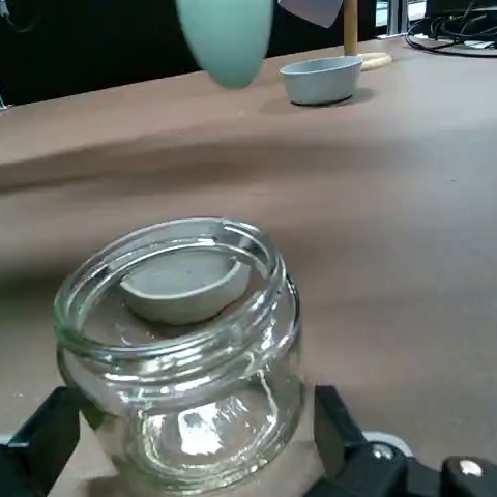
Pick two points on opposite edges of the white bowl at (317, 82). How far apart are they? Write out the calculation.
Actual span ~ 10.1 cm
Opposite edges: (285, 85), (357, 76)
Span in the image = sqrt((357 - 285)**2 + (85 - 76)**2) = 73 px
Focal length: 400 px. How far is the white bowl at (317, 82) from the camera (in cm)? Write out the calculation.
Depth = focal length * actual span / span in the image = 400 * 10.1 / 73 = 55.3 cm
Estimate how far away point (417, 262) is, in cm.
22.7
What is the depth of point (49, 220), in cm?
37.3
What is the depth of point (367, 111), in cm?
50.4
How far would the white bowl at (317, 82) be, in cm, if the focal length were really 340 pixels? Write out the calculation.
Depth = focal length * actual span / span in the image = 340 * 10.1 / 73 = 47.0 cm
